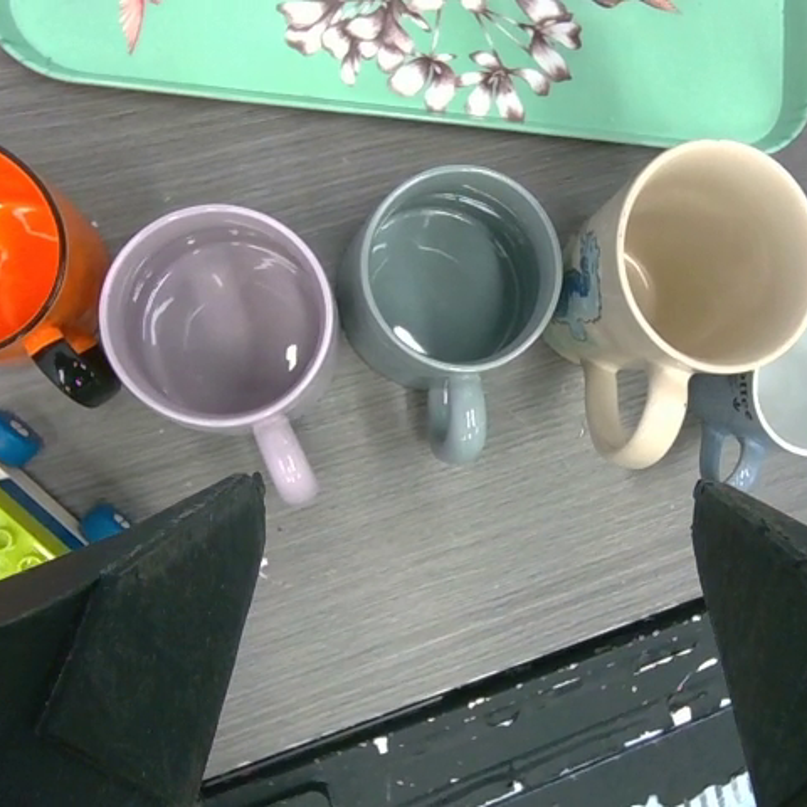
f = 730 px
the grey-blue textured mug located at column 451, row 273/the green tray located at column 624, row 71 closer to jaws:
The grey-blue textured mug.
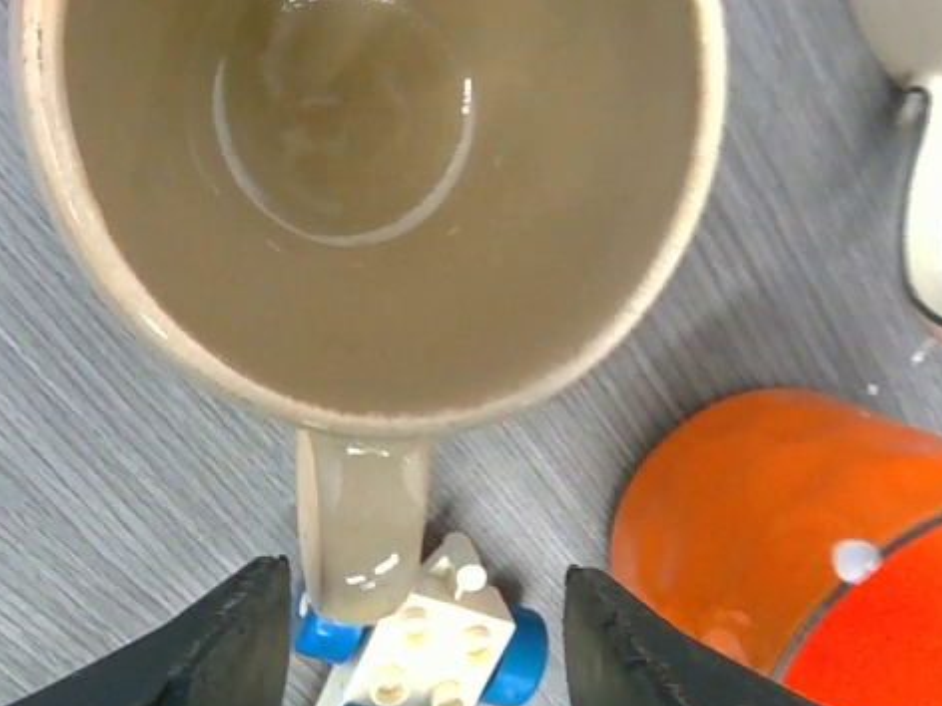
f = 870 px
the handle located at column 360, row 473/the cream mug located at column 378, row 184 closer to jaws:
The handle.
